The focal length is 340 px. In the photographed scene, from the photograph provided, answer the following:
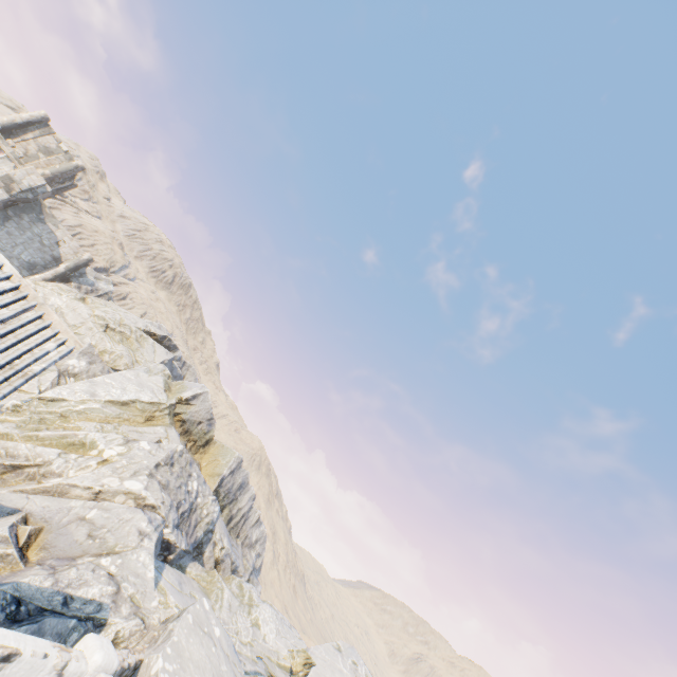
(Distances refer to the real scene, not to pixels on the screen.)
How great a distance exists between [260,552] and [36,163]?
43989mm

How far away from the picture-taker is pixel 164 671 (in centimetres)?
814

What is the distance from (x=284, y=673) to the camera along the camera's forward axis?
13.9 metres

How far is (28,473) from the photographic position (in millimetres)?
14297

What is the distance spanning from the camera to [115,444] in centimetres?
1680

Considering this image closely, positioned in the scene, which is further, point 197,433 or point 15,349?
point 197,433

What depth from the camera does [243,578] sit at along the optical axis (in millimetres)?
24812

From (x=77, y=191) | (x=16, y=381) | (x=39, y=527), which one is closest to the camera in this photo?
(x=16, y=381)

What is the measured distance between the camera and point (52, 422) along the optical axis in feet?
68.3

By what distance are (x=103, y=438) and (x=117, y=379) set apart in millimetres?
9877

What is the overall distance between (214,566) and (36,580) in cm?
1499

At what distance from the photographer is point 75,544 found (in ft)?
37.8

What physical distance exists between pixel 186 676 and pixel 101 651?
126 inches

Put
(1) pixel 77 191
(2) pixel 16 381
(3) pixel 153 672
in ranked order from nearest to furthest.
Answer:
(2) pixel 16 381
(3) pixel 153 672
(1) pixel 77 191

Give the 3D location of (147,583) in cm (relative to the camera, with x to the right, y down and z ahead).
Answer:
(-622, 797, 1102)

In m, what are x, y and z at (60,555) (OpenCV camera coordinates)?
(-9.06, 7.09, 11.04)

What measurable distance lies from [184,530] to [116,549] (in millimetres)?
7685

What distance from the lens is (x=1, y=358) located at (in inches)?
202

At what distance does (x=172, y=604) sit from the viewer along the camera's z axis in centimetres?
1290

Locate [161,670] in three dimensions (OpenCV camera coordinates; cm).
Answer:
(-424, 793, 809)

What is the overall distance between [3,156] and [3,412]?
73.0ft

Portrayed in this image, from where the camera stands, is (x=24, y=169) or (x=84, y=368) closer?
(x=84, y=368)
